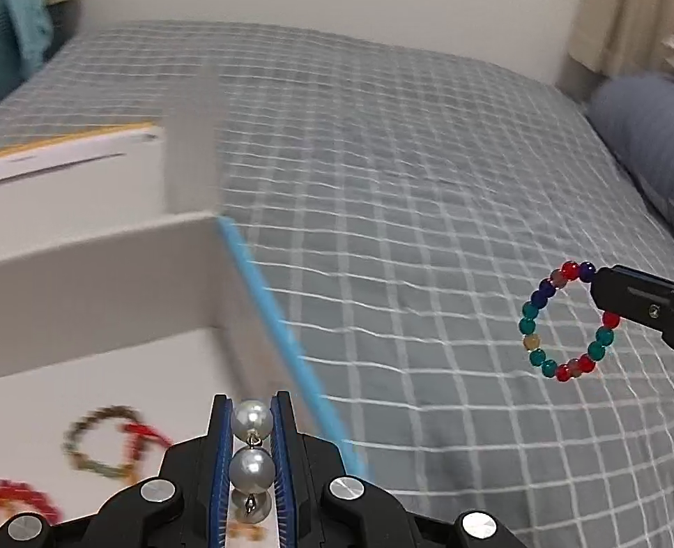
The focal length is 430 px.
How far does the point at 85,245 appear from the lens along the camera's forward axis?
0.781 feet

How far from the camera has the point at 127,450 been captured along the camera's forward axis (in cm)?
25.6

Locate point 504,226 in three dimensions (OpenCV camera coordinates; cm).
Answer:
(25.0, -7.2, 59.8)

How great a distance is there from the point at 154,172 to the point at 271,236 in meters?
0.158

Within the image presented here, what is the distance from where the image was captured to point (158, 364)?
12.40 inches

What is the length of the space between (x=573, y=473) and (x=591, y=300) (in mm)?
267

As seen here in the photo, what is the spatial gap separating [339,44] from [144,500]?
114.2 centimetres

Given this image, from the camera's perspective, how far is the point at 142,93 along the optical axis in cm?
74.2

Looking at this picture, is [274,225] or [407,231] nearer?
[274,225]

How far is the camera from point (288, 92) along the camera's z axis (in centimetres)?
81.5

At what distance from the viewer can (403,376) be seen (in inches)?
14.15

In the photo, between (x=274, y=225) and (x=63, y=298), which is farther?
(x=274, y=225)

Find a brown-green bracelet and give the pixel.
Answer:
(102, 450)

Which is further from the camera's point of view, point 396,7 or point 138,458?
point 396,7

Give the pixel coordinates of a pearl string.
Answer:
[252,467]

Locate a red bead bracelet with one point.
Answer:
(12, 509)

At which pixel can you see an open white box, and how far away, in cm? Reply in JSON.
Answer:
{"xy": [28, 297], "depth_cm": 23.6}

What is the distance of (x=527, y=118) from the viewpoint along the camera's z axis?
954mm

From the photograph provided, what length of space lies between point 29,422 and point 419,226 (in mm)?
478

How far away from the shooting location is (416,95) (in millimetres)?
904

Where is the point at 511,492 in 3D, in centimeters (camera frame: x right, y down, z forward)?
(15.1, 17.0, 29.7)
